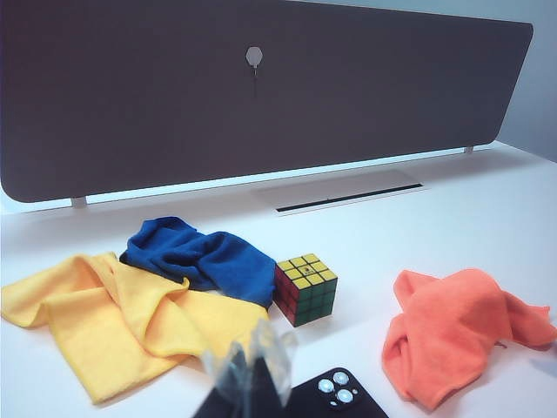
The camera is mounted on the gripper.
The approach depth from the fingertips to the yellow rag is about 27.4 cm.
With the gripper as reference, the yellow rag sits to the left.
